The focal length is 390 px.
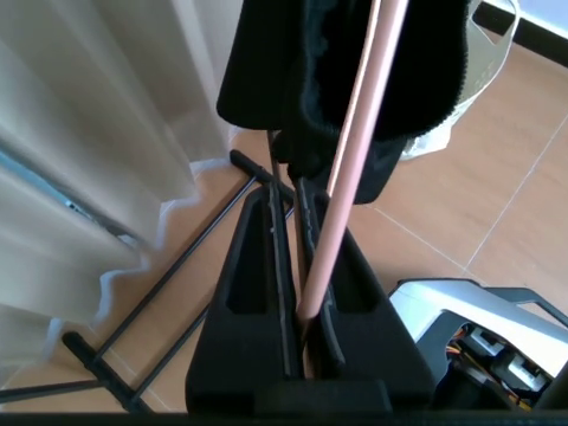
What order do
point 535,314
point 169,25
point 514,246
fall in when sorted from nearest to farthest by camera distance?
1. point 169,25
2. point 535,314
3. point 514,246

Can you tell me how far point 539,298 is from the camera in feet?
2.961

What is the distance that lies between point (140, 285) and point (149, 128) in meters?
0.556

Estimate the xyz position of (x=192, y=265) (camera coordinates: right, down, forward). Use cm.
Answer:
(-29.0, 16.6, 120.1)

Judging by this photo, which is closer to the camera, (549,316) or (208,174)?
(549,316)

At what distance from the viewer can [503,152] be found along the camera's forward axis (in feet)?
4.155

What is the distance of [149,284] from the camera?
119.1 centimetres

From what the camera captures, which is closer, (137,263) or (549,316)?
(549,316)

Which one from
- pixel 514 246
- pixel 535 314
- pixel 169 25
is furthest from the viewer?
pixel 514 246

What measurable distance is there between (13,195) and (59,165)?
9.9 cm

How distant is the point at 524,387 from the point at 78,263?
1.132 m

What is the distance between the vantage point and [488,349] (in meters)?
0.919

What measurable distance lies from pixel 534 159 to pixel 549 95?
0.254 m

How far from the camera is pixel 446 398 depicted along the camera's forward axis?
2.830 ft

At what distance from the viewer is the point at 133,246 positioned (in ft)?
3.744

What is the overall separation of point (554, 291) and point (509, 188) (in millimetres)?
318

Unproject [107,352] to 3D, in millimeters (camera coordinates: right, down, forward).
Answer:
(-531, 418, 1121)

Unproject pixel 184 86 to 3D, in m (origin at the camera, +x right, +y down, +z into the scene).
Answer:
(-0.240, -0.302, 0.911)

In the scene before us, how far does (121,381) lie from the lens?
3.529 ft

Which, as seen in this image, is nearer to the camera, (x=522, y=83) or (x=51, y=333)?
(x=51, y=333)

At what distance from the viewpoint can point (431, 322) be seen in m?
0.879

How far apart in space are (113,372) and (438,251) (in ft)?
3.330

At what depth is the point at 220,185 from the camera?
50.70 inches
